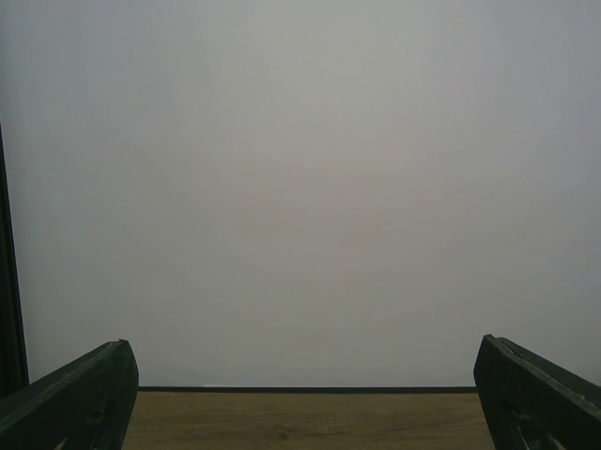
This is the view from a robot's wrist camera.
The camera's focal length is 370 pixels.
1. Could you tell me how far apart pixel (392, 126) and pixel (298, 222) really are, in centimeters? Answer in JSON.
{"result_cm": 21.3}
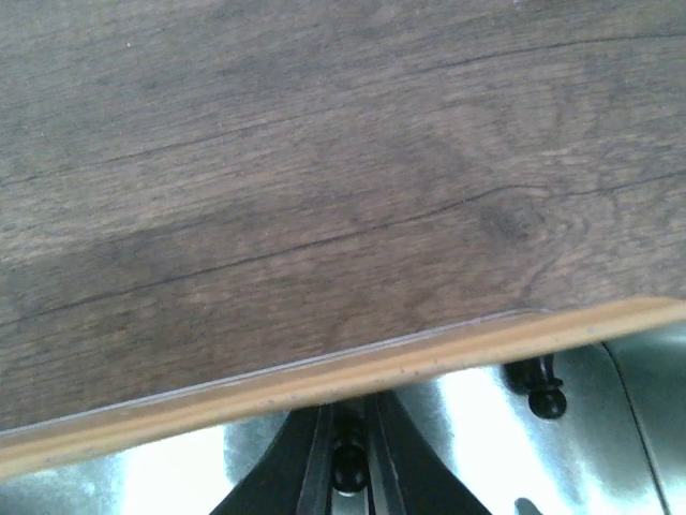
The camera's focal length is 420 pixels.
2. Could you tell me how far apart pixel (340, 32) and pixel (651, 46) really are, in centimeters? Answer in JSON.
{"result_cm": 9.5}
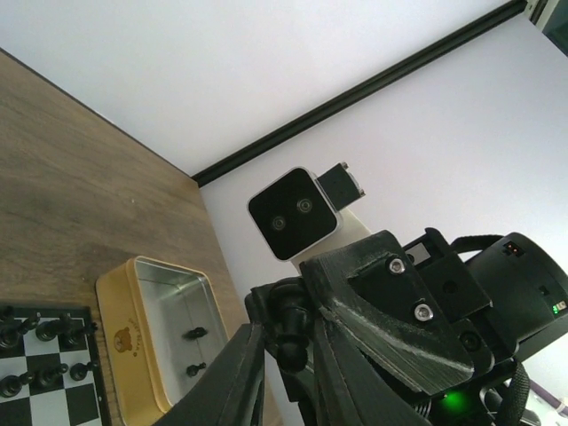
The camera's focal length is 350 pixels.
3. Could you tell me how far apart pixel (353, 355) and pixel (365, 402) really are, in centimeters? Answer in JSON.
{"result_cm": 1.6}
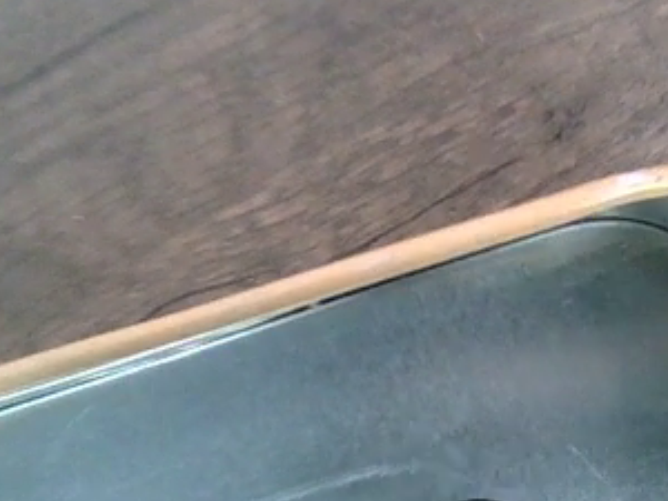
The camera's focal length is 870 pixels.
4. Could you tell me how far apart pixel (577, 424) and pixel (259, 364) really are, in centimeters? Answer in JSON.
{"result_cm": 4.8}
